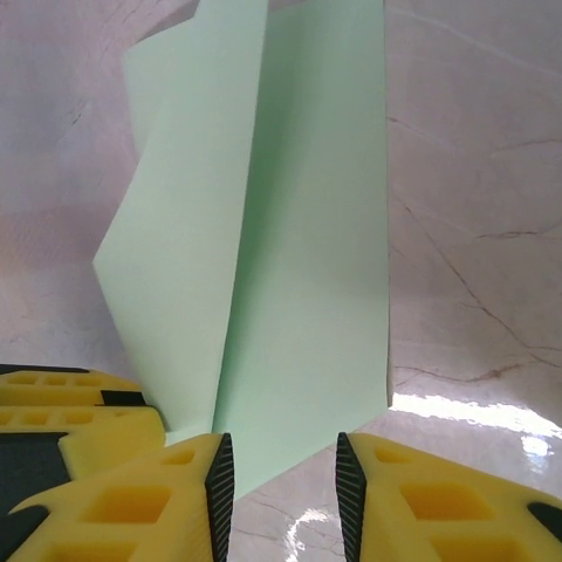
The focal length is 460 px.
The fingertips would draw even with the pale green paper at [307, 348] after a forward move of 4.4 cm.
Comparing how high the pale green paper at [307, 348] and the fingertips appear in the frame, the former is higher.
